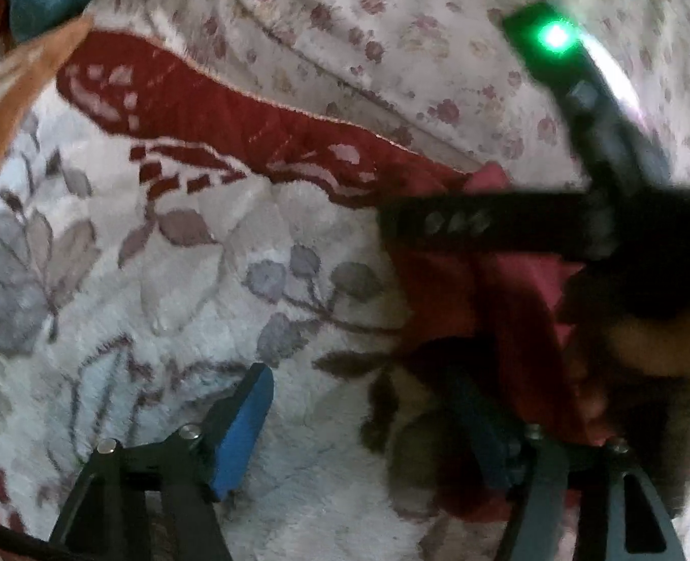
**Question:** quick q: the surface at column 98, row 319 under 8 centimeters from the cam?
Options: No | Yes
**Answer:** No

**Question:** quick q: the surface at column 461, row 74 under 10 centimeters from the cam?
Options: No | Yes
**Answer:** No

**Question:** quick q: the surface at column 246, row 436 under 20 centimeters from the cam?
Options: No | Yes
**Answer:** Yes

**Question:** quick q: the surface at column 396, row 87 under 40 centimeters from the cam?
Options: No | Yes
**Answer:** Yes

**Question:** quick q: the surface at column 321, row 226 under 30 centimeters from the cam?
Options: No | Yes
**Answer:** Yes

